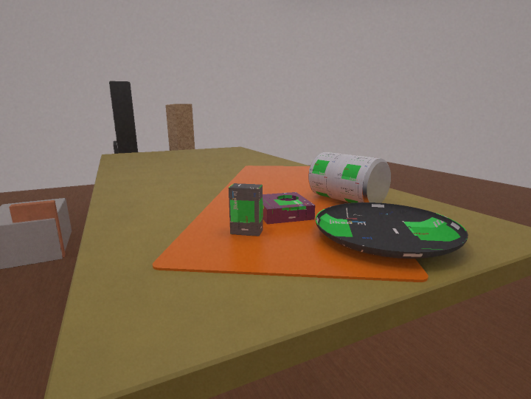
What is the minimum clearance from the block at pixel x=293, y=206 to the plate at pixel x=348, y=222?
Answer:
around 1.3 centimeters
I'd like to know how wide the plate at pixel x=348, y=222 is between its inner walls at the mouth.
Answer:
around 16.0 centimeters
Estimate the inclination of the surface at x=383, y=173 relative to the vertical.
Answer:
around 0 degrees
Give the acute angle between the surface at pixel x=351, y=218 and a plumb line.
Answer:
around 88 degrees
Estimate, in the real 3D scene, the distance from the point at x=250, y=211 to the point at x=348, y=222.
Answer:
around 13.0 centimeters
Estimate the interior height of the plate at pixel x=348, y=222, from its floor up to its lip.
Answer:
around 1.3 centimeters
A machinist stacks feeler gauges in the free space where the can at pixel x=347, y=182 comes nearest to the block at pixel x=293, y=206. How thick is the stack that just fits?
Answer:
around 4.3 centimeters
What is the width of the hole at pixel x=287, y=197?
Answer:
around 3.2 centimeters
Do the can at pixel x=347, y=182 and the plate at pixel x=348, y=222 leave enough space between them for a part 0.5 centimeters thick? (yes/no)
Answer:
yes
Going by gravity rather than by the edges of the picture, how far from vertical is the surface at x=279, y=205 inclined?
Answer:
around 88 degrees
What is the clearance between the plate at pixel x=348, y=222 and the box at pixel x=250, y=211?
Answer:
around 6.3 centimeters
